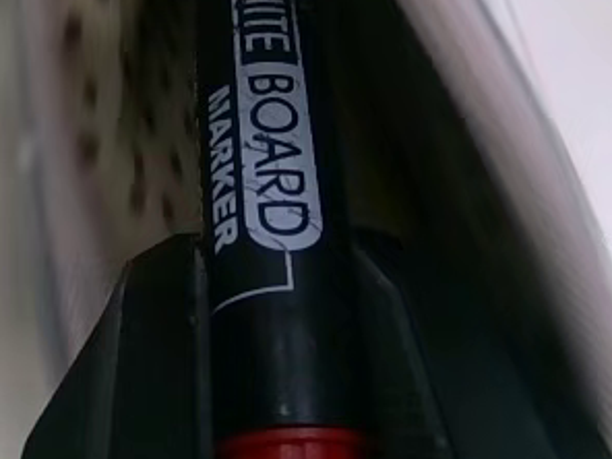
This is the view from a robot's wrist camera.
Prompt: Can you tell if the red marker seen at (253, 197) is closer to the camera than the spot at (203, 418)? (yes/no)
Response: no

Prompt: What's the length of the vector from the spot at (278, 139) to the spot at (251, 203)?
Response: About 9 millimetres, straight-line.

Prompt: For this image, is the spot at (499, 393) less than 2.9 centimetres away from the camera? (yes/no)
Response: no

